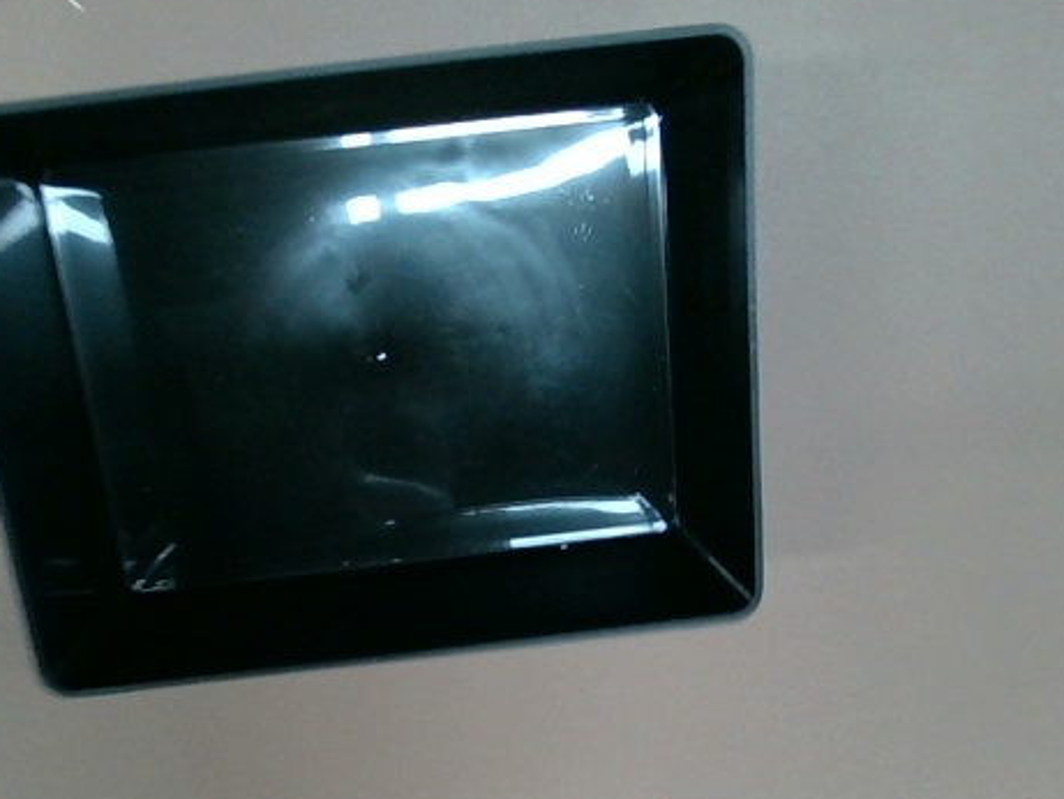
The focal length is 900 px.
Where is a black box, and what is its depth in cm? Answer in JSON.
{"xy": [730, 317], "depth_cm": 38.2}
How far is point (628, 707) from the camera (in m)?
0.515
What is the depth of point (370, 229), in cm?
44.1
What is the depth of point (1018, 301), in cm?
45.7
